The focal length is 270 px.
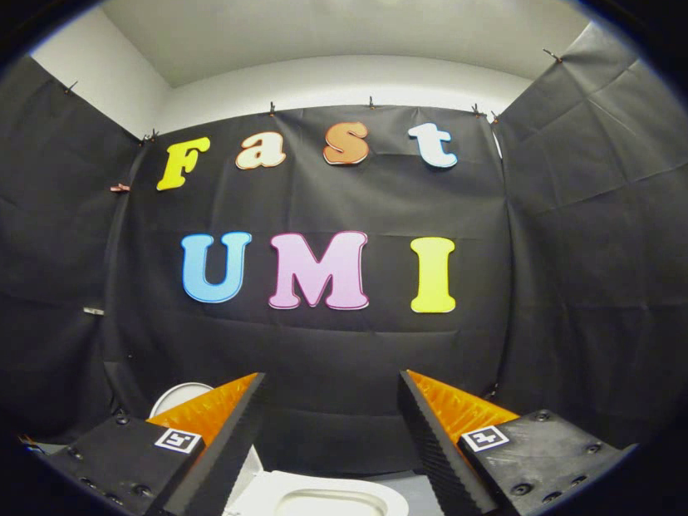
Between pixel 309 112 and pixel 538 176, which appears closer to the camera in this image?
pixel 538 176

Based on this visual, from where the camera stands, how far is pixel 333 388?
83.8 centimetres

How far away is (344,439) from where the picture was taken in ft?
2.569

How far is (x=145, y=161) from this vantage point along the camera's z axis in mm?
1194

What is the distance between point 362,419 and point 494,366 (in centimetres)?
52.8

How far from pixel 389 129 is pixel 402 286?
2.597ft

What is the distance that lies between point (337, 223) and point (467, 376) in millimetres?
804

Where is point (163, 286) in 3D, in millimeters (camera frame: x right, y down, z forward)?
(-780, 138, 988)

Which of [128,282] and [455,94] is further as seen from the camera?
[455,94]

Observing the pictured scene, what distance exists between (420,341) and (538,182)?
78.2cm

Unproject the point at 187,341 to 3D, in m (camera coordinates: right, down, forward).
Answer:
(-0.632, 0.388, 0.923)

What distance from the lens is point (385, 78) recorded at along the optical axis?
1.608 metres

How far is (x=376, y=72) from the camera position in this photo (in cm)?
164.1

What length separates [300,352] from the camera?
2.887ft

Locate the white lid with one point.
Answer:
(182, 395)

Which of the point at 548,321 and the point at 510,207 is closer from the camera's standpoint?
the point at 548,321

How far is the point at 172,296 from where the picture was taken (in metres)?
0.973

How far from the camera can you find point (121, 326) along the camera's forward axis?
3.159 ft
